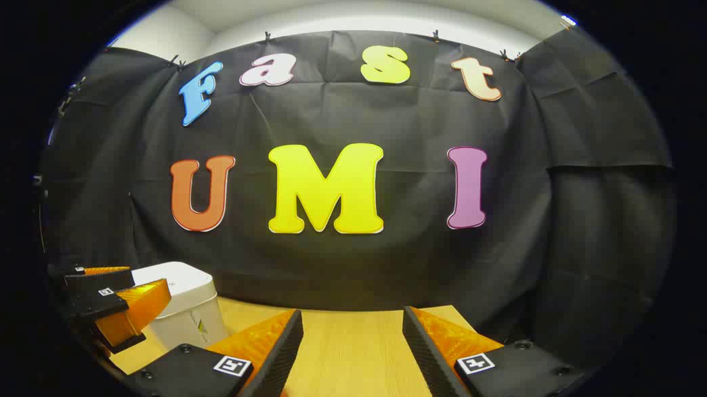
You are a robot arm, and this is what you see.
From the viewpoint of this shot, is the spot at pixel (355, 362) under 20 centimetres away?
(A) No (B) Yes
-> A
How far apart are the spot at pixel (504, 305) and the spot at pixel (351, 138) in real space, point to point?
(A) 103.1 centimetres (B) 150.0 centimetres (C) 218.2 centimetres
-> A
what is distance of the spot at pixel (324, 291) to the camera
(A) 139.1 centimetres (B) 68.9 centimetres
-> B
